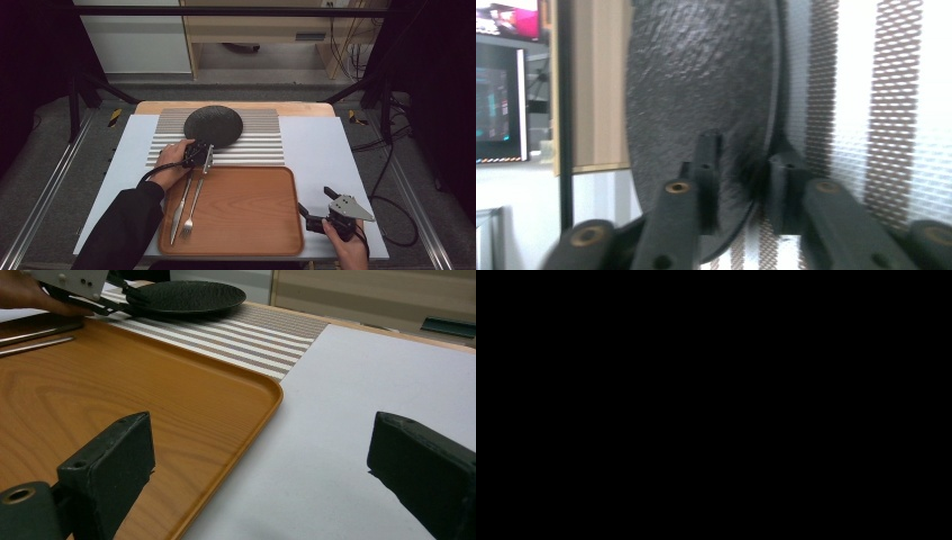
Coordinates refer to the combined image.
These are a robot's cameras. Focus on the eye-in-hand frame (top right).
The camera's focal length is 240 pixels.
Which one is more distant from the lens: the point at (682,85) or the plate at (701,106)?

It's the point at (682,85).

which is nearer, the point at (512,137) or the point at (859,26)

Pretty sure it's the point at (859,26).

Say the depth of the point at (519,127).

Approximately 1.29 m.

Tell me how far into the scene the point at (480,118) sits, measured from the camera.

1.21 m from the camera.

What depth would a depth sensor at the camera report for the point at (528,43)?

It's 1.25 m away.

